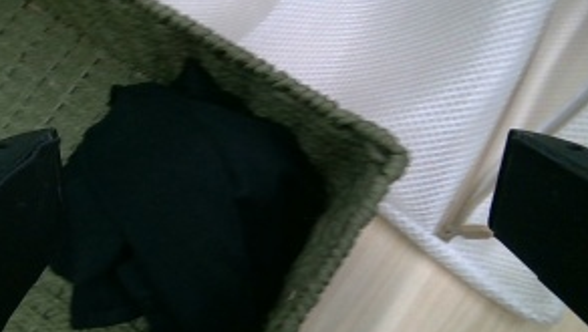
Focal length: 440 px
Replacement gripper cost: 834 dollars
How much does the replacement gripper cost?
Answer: 834 dollars
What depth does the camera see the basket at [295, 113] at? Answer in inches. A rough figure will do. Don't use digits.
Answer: Seven inches.
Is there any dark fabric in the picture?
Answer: Yes, there is.
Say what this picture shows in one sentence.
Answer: A close view from between two dark gripper fingers shows a woven green container with a dark cloth in it, next to something white with a mesh-like texture.
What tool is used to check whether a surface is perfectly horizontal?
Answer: A spirit level
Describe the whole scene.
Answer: A green woven basket holding a crumpled dark cloth fills the left side of the view. To its right is a white item with mesh-like fabric and a thin frame, and a pale surface shows below. Dark gripper fingers come in from the left and right edges.
